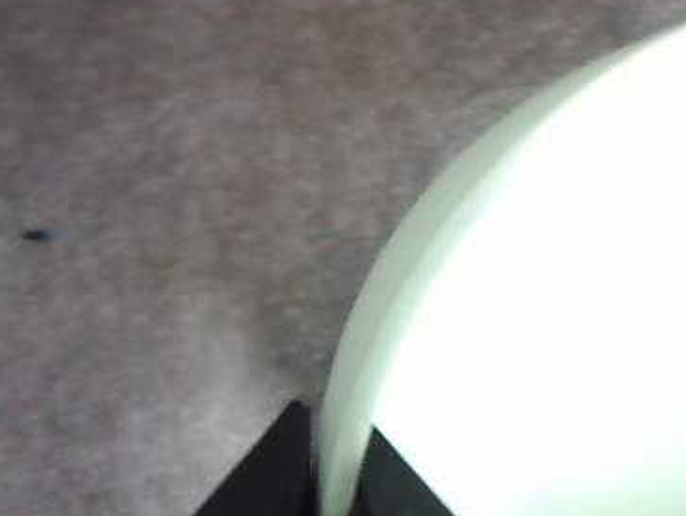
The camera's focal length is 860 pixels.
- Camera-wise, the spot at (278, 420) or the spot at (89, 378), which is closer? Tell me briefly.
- The spot at (278, 420), by the look of it.
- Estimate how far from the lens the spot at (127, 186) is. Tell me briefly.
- It's 0.137 m away.
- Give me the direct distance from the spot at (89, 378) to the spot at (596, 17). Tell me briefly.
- I'd say 0.110 m.
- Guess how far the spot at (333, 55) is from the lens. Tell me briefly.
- About 0.143 m.
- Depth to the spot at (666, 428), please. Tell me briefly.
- The camera is 0.176 m from the spot at (666, 428).
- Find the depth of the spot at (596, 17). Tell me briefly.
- Estimated at 0.157 m.
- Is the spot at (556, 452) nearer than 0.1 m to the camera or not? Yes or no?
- No.
